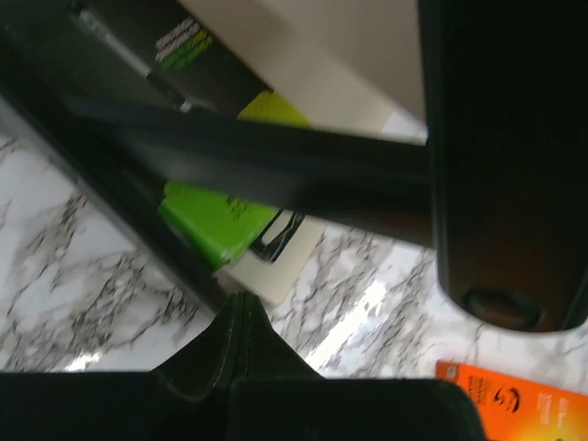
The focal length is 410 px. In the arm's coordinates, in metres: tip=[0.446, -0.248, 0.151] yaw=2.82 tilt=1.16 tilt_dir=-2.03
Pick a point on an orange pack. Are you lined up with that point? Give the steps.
Orange pack: at (536, 424)
Spot straight below the gripper: (192, 330)
Gap right in the picture ≈ 0.271 m
Gap up in the picture ≈ -0.068 m
Picture right, in the arm's axes = (cos(yaw), sin(yaw)) = (cos(2.82), sin(2.82)) = (-0.949, 0.316)
Picture up, in the arm's axes = (-sin(yaw), cos(yaw)) = (-0.316, -0.949)
Move = gap right · picture right + gap up · picture up = 0.271 · (-0.949, 0.316) + (-0.068) · (-0.316, -0.949) = (-0.236, 0.150) m
Target = tip + move = (0.446, -0.248) + (-0.236, 0.150) = (0.210, -0.098) m
Distance to move = √((-0.236)² + 0.150²) = 0.280 m
Lined up (within 0.02 m)? 0.280 ≥ 0.02, so no
